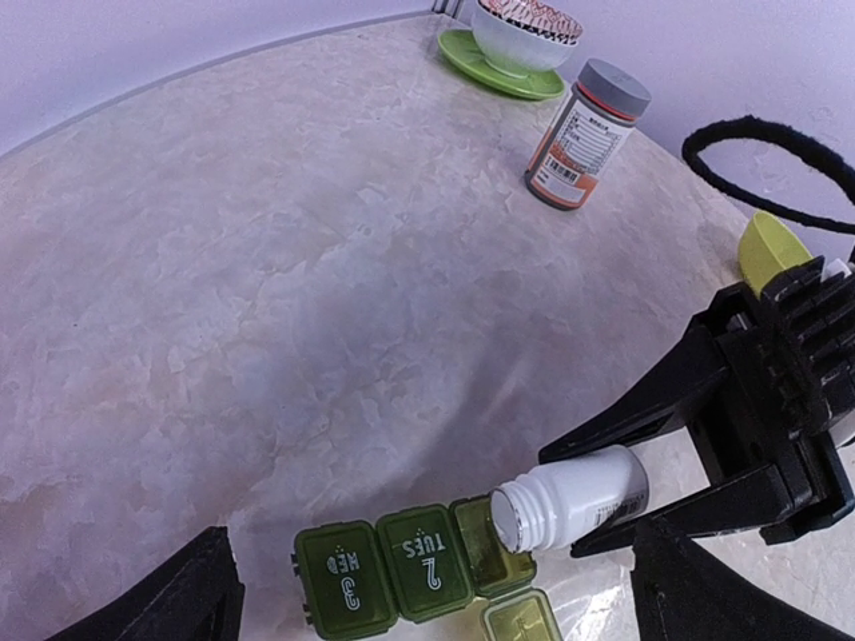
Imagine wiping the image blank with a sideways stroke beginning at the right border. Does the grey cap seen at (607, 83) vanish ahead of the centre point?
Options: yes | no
yes
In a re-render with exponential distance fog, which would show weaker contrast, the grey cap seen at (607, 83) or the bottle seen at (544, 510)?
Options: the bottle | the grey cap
the grey cap
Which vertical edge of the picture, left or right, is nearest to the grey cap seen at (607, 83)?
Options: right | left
right
